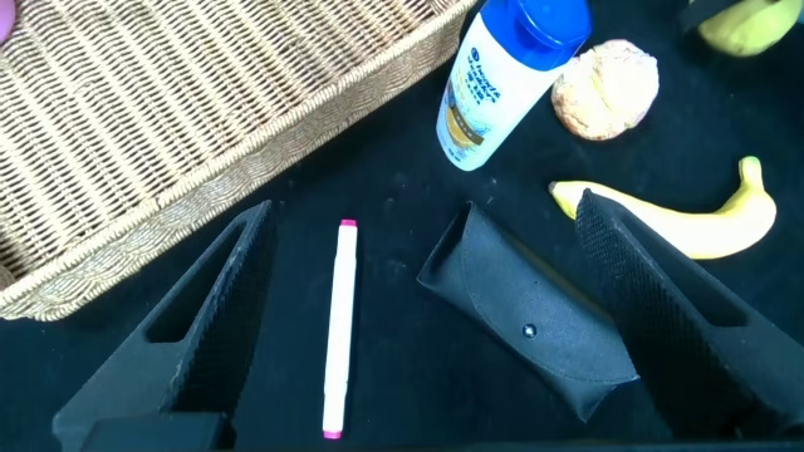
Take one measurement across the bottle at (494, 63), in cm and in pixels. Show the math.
Physical size ≈ 5.3 cm
Opposite edges: (463, 40), (539, 97)
Apparent size = √((539 − 463)² + (97 − 40)²) = 95 px
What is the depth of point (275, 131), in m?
0.257
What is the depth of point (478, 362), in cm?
30.1
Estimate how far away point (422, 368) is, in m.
0.297
